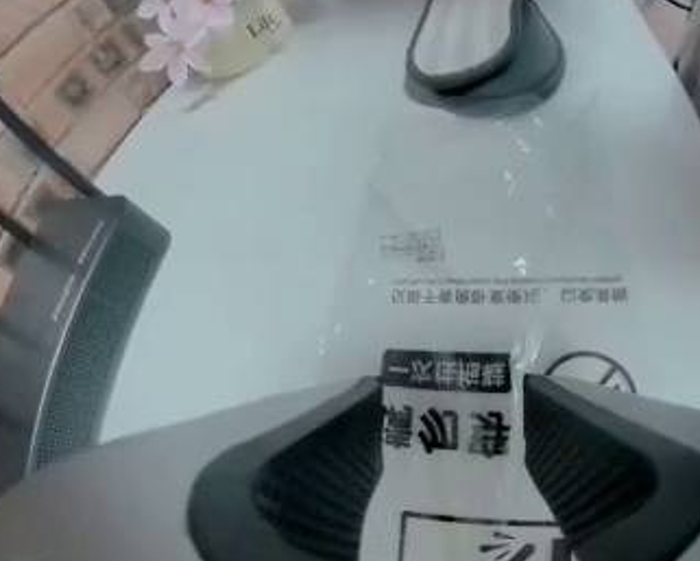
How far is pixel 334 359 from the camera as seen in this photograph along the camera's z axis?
0.16 m

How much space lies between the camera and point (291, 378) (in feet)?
0.55

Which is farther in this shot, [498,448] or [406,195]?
[406,195]

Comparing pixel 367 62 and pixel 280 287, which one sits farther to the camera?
pixel 367 62

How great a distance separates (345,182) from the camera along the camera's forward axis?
20.6 centimetres

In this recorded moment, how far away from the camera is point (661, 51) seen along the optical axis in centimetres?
13.9

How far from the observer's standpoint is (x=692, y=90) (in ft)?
0.38

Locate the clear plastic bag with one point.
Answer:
[491, 263]

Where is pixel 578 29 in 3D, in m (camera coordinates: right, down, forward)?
(0.187, -0.217, 0.183)

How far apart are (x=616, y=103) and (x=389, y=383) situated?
8.59 inches

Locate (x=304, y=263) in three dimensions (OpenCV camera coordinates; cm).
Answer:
(-2.6, -1.0, 19.3)

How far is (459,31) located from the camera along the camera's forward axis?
0.19 m

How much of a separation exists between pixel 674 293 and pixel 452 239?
112 millimetres

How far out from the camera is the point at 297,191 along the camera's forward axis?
220 millimetres

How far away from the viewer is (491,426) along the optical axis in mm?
122

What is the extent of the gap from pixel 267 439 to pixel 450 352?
0.09 m

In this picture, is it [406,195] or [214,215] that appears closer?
[406,195]

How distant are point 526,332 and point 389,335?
6.2 centimetres
